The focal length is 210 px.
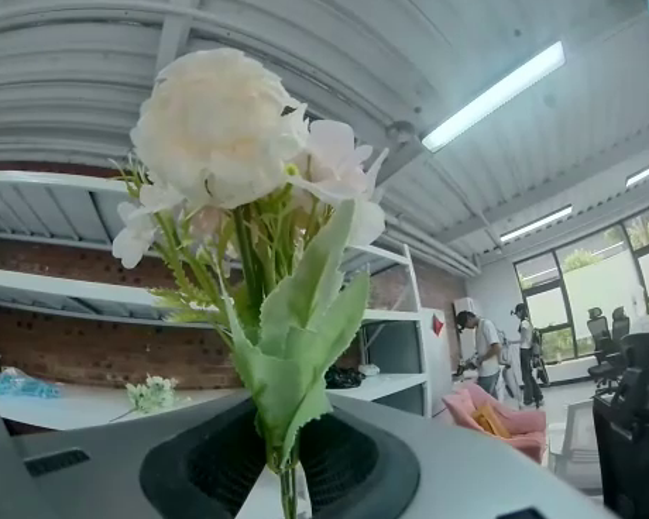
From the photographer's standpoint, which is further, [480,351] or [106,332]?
[480,351]

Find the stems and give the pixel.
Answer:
(288, 475)

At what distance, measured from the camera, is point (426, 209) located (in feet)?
9.23

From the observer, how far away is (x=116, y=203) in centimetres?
66.5

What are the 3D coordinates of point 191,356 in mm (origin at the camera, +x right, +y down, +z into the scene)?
(-784, 566, 1026)

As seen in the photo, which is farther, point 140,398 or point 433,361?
point 433,361

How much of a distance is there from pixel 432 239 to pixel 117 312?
3.28 m

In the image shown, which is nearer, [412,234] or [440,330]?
[440,330]

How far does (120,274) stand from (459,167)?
3121 mm

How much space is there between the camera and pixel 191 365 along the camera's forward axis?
100.2 cm

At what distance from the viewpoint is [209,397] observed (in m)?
0.85

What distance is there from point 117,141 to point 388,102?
217.9 centimetres

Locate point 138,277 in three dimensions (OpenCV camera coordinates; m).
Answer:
(-1.117, 0.076, 1.001)

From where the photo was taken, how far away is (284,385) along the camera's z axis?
2.44 inches

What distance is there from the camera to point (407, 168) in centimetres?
186.9

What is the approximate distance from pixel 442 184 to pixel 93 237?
3.17 m

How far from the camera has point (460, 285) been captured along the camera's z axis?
4.29 m

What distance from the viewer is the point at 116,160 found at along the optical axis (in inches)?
40.99

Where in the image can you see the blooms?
[230, 123]
